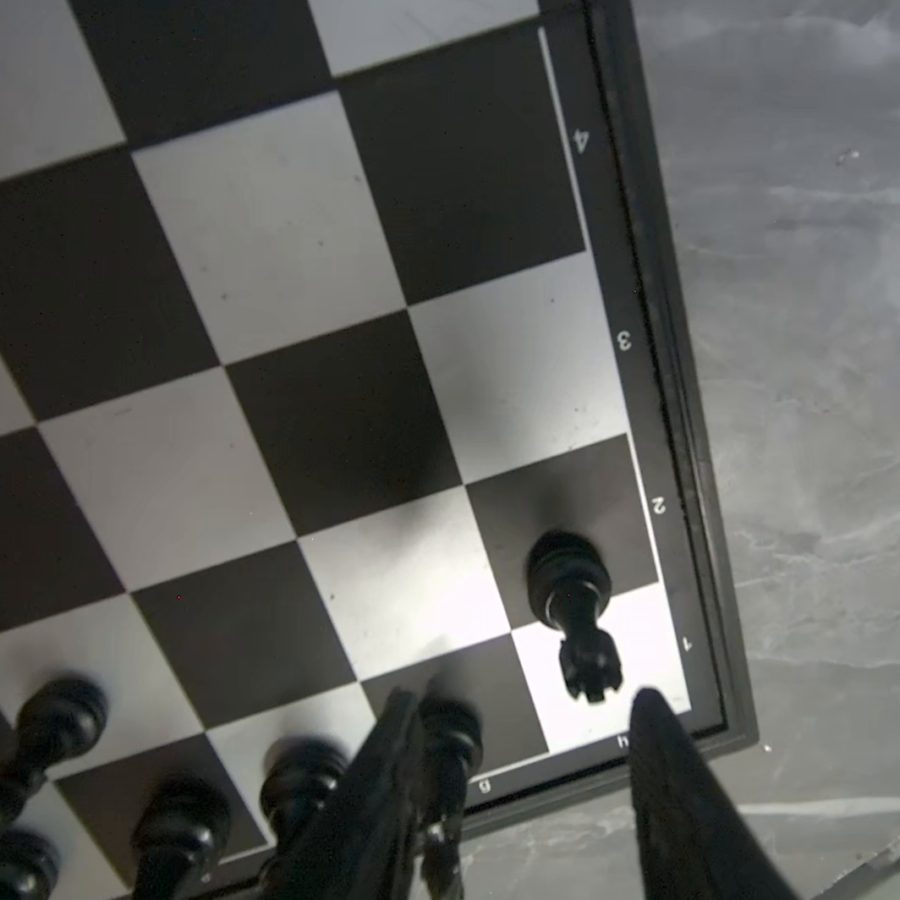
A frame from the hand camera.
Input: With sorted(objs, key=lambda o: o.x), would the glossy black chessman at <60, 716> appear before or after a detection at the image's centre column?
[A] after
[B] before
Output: [B] before
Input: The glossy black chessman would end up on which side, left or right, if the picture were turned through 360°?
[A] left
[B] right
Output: [A] left
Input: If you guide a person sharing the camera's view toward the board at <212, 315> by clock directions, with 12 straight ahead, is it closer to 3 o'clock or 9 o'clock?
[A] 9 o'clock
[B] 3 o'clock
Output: [A] 9 o'clock
